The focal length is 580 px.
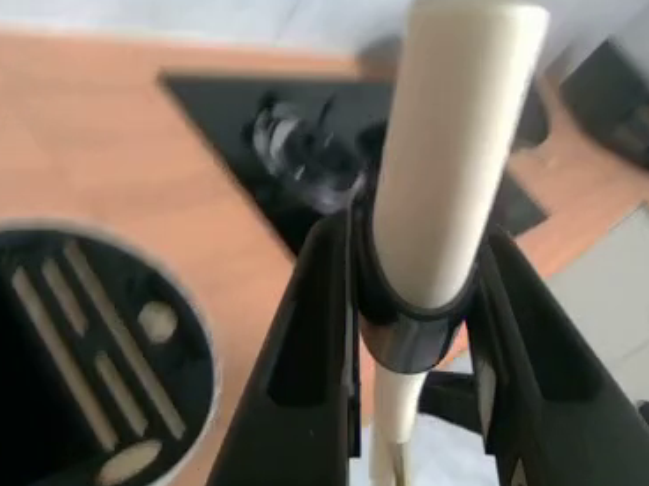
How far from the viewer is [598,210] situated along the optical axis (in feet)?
4.32

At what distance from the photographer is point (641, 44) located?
1.75 meters

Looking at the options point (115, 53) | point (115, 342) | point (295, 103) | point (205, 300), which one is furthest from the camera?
point (295, 103)

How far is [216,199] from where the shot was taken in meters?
0.65

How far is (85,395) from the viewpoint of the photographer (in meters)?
0.23

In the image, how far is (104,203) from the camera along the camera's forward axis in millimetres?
560

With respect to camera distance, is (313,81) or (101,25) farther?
(313,81)

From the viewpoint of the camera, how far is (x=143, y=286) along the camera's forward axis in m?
0.28

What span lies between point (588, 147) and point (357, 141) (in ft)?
3.23

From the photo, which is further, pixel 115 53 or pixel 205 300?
pixel 115 53

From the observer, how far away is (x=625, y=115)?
158.6 cm

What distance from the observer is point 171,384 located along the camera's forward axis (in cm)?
25.6

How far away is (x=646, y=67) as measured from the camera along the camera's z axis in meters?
1.75

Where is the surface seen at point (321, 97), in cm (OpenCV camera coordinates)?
(-0.3, -23.6, 93.6)

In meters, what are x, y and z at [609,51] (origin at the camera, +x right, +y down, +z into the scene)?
(0.875, -0.589, 1.699)

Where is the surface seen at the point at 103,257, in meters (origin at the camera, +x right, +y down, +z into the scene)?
(-0.105, 0.007, 0.279)

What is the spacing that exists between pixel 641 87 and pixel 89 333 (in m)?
1.72

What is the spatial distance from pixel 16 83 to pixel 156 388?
471mm

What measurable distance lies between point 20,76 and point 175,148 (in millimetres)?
165

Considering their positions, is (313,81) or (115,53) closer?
(115,53)

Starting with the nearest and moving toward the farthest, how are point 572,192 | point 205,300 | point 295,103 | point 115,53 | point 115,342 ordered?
point 115,342, point 205,300, point 115,53, point 295,103, point 572,192

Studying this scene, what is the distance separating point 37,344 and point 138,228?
33.7 cm

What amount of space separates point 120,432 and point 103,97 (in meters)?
0.51
